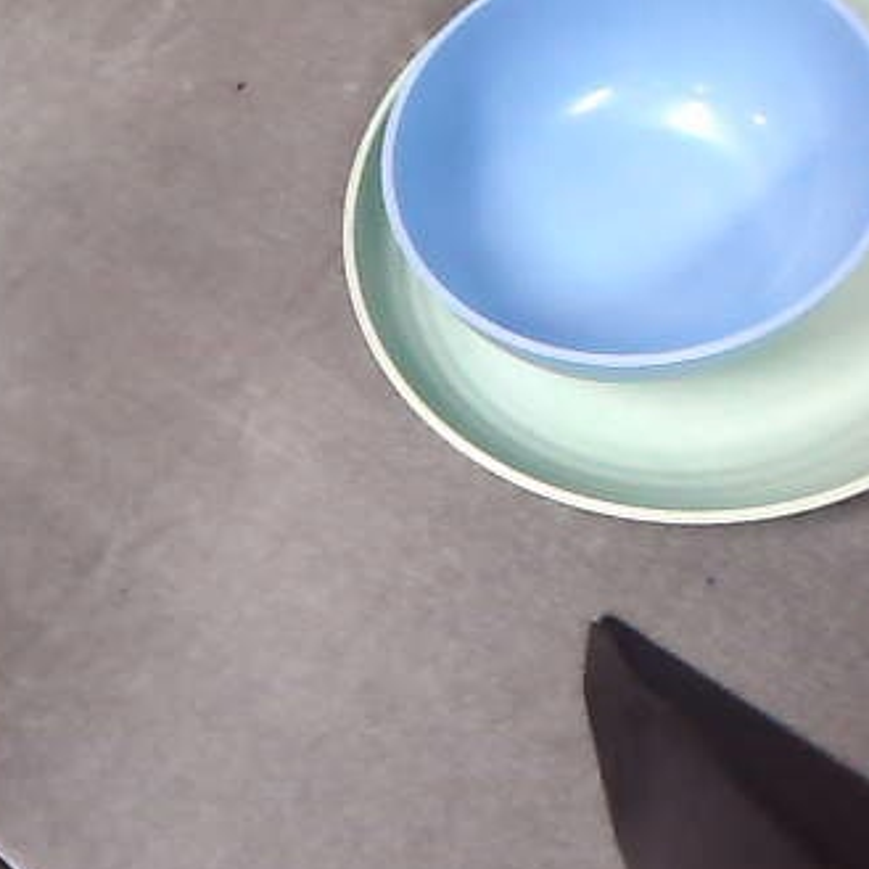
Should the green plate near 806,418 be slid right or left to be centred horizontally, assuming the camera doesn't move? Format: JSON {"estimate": "left"}
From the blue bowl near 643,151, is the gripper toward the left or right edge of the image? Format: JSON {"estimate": "left"}
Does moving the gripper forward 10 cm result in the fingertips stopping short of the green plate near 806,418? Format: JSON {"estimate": true}
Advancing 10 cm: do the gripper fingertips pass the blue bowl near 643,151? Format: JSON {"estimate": false}
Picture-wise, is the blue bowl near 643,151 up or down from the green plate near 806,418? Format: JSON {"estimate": "up"}
